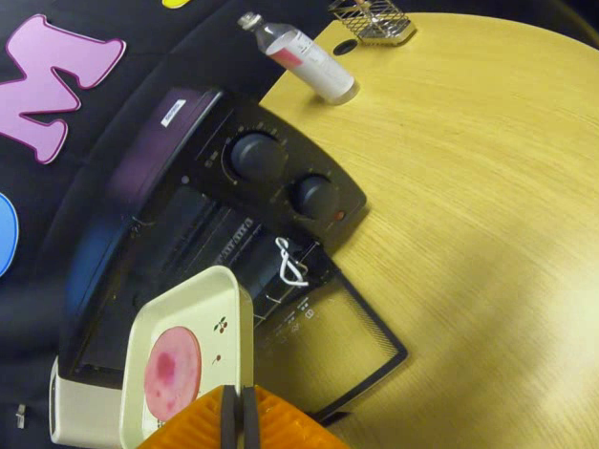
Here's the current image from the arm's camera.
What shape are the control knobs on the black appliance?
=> Round
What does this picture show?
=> A gripper with orange fingers holds a cream tray with a pink item in it, in front of an open black toaster oven on a wooden table.
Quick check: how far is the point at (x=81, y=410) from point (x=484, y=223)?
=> 24.8 in.
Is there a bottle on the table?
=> Yes, there is a clear bottle with a pale label on the table.
